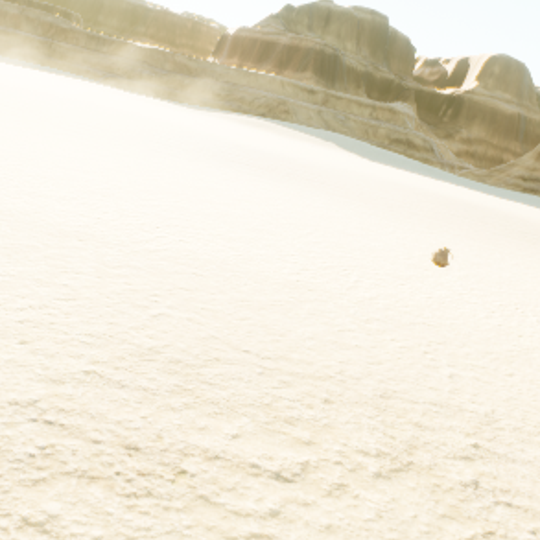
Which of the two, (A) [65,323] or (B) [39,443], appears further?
(A) [65,323]

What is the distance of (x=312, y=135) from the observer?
254 ft

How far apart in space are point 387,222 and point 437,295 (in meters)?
9.12

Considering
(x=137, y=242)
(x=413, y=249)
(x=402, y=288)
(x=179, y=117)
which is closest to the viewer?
(x=137, y=242)

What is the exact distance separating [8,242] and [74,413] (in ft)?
13.5

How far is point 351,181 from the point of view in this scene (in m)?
33.7

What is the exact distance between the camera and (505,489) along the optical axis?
533cm

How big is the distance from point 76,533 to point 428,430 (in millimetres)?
3726

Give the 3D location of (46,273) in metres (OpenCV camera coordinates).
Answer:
(-2.75, 0.04, 6.97)

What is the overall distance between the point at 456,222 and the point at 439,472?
22883 millimetres

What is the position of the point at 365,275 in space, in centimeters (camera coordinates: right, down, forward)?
(180, 8, 1172)

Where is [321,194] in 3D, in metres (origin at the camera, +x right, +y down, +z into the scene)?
(1.93, -3.02, 23.44)

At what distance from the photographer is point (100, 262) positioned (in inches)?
313

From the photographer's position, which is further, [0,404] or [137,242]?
[137,242]

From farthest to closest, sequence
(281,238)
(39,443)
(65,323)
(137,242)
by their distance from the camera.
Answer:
(281,238) > (137,242) > (65,323) > (39,443)

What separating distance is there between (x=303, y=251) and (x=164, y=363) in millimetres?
6968

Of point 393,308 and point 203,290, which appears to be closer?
point 203,290

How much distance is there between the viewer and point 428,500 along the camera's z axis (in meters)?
4.79

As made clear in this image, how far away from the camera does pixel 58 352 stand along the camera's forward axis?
205 inches

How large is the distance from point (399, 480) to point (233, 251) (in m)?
6.28

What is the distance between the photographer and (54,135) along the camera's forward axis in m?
19.4

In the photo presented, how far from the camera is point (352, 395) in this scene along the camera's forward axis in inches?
245

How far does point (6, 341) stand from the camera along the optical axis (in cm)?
510
